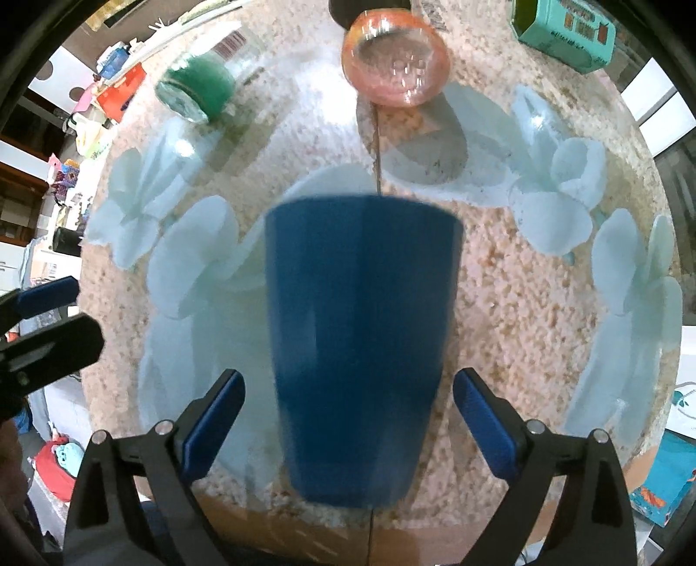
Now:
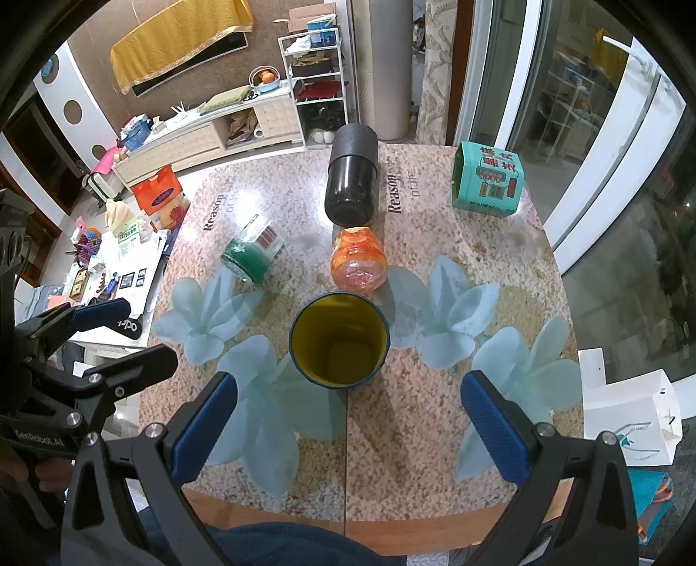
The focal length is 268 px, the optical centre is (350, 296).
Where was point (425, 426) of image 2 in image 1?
[527, 366]
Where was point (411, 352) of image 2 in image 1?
[503, 217]
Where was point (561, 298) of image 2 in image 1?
[662, 195]
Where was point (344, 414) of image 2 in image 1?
hidden
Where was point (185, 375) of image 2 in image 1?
[114, 288]
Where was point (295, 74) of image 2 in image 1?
out of view
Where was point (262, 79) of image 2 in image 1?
out of view
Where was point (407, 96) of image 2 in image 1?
out of view
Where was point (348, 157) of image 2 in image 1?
out of view
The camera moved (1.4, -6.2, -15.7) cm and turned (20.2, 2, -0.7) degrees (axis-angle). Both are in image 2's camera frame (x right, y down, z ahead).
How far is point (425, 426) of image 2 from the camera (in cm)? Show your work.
Match in image 1: (527, 366)
Lens distortion: too large to triangulate
Estimated depth ≈ 26.5 cm
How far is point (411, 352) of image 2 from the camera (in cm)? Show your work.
Match in image 1: (503, 217)
Lens distortion: too large to triangulate
Estimated depth ≈ 30.1 cm
